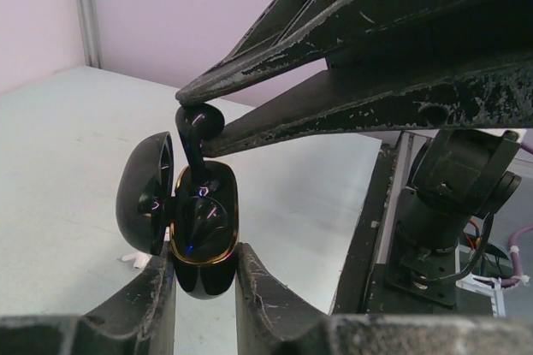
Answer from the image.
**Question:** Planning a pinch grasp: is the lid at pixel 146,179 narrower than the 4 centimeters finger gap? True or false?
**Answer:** True

